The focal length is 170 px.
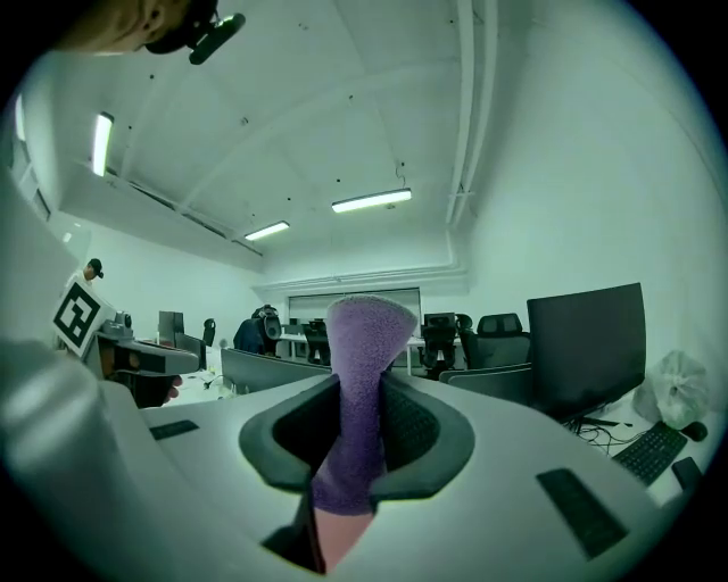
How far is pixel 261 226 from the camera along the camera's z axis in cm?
371.3

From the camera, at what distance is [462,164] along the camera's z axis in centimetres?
154.3

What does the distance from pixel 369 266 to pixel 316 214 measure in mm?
1585

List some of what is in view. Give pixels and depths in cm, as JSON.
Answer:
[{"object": "cloth", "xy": [358, 399], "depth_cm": 8.8}]

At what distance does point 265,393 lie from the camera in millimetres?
69

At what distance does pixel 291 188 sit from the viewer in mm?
2689

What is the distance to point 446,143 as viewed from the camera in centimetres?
182.7

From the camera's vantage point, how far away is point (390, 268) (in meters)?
3.144

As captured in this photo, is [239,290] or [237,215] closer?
[237,215]

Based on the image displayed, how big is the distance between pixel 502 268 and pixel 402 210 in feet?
7.283

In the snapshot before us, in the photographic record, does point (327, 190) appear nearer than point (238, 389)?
No

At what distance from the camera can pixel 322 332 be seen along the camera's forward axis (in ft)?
9.279

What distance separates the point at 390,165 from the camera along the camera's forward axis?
2.302 metres

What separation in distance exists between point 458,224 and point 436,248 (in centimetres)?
72.0

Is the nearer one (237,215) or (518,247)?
(518,247)

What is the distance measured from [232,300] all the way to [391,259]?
3.968m

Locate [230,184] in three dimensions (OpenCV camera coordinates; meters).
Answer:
(-2.373, -1.857, 2.360)

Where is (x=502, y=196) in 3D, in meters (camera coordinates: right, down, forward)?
(1.618, -1.070, 1.536)
